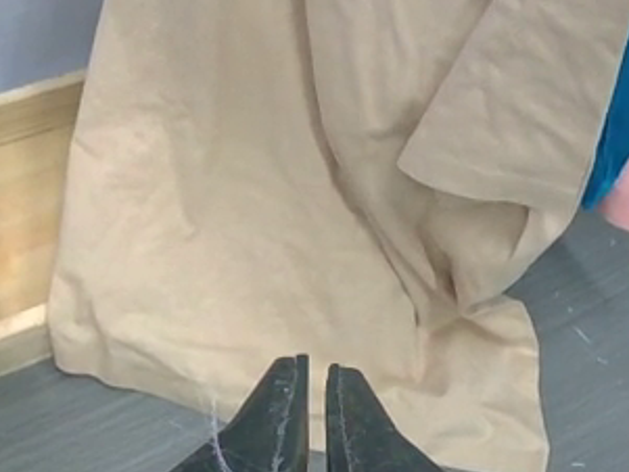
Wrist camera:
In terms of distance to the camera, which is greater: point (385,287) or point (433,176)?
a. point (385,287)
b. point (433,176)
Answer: a
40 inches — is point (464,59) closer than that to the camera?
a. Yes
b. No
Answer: a
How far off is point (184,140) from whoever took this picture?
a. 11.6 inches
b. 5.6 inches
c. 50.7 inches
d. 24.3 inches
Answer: d
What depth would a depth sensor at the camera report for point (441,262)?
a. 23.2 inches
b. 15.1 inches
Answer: a
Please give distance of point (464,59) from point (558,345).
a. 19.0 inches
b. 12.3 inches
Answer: b
